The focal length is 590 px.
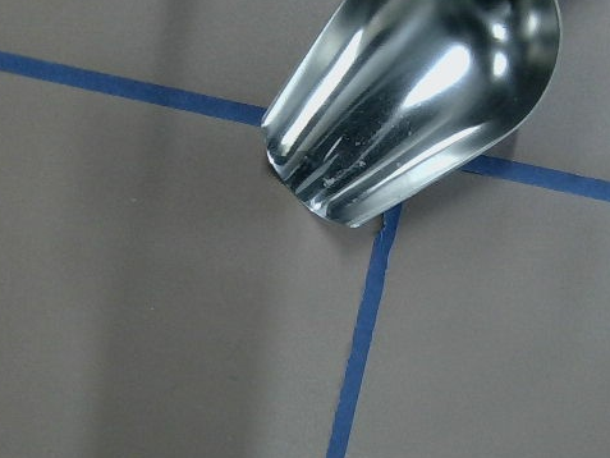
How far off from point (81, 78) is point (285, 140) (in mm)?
114

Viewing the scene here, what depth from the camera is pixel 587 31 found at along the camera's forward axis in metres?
0.301

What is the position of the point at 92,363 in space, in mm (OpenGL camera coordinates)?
(-116, -74, -326)

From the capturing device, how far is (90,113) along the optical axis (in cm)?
31.9

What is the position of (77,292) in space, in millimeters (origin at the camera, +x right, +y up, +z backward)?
(-123, -34, -324)

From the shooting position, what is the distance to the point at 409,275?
0.313m

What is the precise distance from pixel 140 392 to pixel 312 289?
11.1 centimetres

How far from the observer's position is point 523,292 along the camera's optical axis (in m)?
0.310

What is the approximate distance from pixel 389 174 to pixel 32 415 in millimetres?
235

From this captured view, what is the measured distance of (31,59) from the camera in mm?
319

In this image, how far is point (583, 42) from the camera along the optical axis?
0.990 ft

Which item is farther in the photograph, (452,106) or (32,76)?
(32,76)

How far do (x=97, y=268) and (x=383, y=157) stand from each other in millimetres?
163

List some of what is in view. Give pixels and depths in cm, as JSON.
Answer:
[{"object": "metal scoop", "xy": [418, 82], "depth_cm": 28.6}]

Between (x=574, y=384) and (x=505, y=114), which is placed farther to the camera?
(x=574, y=384)

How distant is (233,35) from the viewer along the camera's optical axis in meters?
0.312

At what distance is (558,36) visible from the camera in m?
0.258

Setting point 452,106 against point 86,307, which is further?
point 86,307
